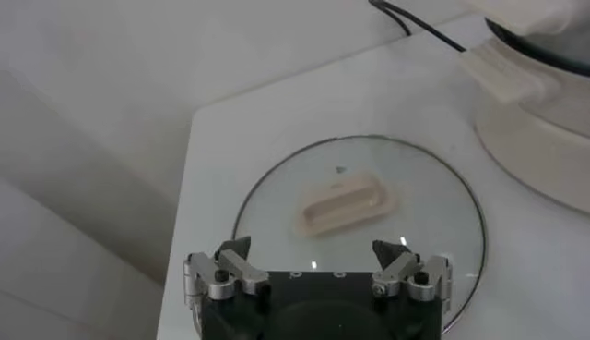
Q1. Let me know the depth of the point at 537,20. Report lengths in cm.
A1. 19.2cm

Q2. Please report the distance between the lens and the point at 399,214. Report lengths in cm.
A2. 32.8cm

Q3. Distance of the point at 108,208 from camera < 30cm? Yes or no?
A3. No

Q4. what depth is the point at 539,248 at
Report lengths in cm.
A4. 26.9cm

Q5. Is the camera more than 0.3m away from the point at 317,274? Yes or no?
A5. No

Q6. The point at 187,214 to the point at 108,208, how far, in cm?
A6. 40.2cm

